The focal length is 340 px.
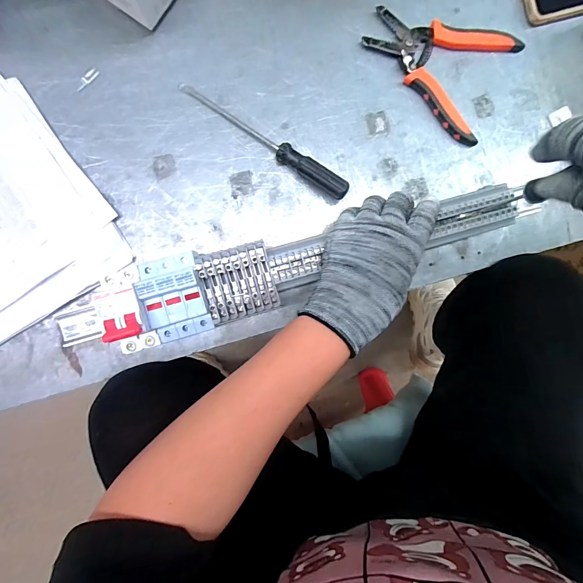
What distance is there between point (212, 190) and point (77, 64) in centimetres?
18.3

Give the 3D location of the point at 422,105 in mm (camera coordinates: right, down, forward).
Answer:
(143, -203, 366)

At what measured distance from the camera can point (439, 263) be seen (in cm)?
37.9

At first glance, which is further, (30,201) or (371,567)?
(30,201)

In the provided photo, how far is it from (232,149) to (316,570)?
365mm

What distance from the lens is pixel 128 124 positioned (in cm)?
34.7

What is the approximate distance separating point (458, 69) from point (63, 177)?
1.416 feet

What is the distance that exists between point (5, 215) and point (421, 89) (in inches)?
17.78

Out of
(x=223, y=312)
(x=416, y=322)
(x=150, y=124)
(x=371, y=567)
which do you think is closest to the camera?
(x=371, y=567)

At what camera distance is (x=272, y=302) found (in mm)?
321

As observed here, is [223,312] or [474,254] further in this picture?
[474,254]

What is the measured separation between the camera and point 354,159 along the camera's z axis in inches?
14.39

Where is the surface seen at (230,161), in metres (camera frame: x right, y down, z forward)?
(-0.065, -0.137, 0.356)

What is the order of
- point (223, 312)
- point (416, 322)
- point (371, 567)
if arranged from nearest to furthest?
1. point (371, 567)
2. point (223, 312)
3. point (416, 322)

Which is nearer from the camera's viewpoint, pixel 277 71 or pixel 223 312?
pixel 223 312

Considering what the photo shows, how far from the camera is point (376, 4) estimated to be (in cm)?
35.2

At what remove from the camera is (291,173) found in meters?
0.362

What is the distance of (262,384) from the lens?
260mm

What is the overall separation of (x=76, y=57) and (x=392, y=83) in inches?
12.90

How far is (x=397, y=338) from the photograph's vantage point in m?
0.799

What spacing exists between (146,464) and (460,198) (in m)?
0.358

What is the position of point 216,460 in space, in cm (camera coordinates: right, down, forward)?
(-5.4, 12.1, 24.2)

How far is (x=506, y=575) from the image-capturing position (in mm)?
192
